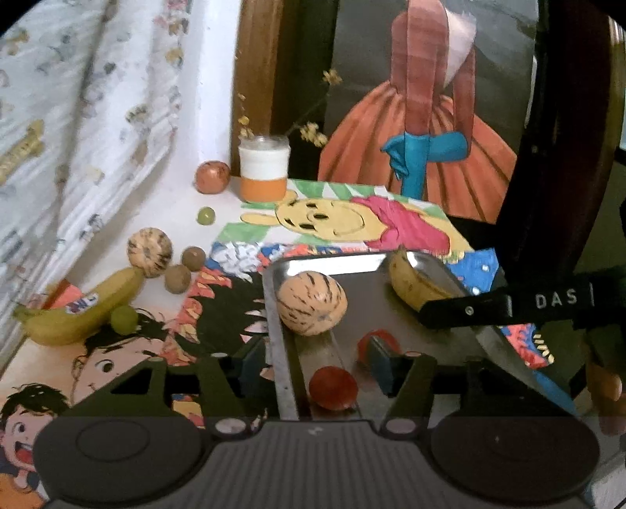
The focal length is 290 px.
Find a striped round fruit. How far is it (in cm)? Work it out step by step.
Pixel: (312, 301)
Edges: (279, 315), (342, 289)
Span in the image = √((342 - 279)² + (315 - 289)²) = 68 px
Physical span ≈ 5.3 cm
Depth = focal length · physical span / span in the image = 290 · 5.3 / 68 = 22.6 cm
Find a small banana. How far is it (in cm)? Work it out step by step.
Pixel: (411, 287)
Edges: (399, 297), (422, 274)
Span in the image = √((422 - 399)² + (297 - 274)²) = 33 px
Physical span ≈ 3.1 cm
Depth = focal length · physical span / span in the image = 290 · 3.1 / 33 = 27.2 cm
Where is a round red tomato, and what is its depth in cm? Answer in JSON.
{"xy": [333, 387], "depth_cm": 17.4}
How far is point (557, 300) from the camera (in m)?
0.093
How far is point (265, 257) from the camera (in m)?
0.333
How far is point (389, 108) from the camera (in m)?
0.655
